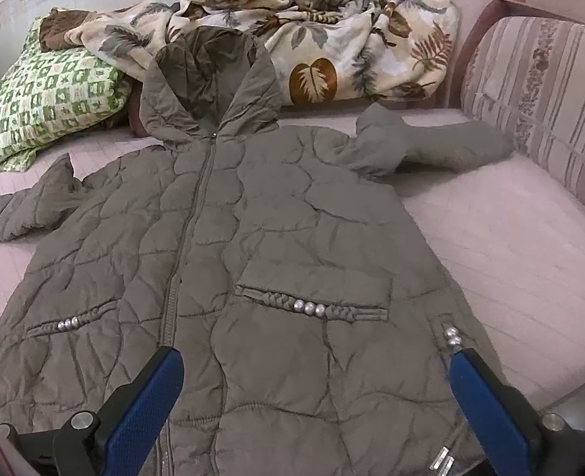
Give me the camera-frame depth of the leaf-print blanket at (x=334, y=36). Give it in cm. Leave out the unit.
69.4
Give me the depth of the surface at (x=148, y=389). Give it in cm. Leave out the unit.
8.3
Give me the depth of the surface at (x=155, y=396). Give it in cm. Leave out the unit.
8.7
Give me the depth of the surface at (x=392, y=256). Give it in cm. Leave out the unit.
32.2
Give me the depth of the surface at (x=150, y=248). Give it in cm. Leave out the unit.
36.8
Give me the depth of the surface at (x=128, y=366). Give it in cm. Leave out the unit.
24.7
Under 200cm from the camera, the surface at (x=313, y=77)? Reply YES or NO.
YES
